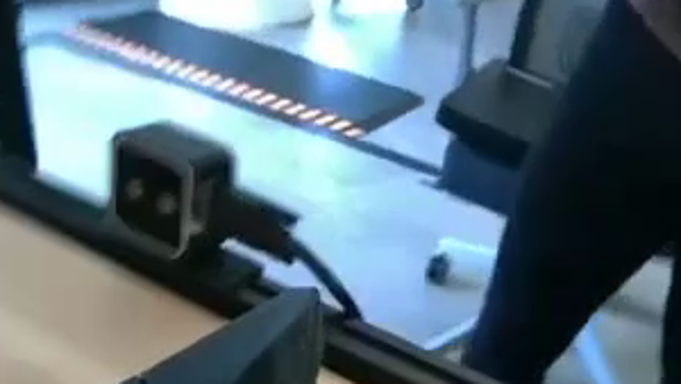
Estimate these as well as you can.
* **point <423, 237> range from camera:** 6.5 feet
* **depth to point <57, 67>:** 9.6 feet
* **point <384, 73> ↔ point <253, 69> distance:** 1.8 feet
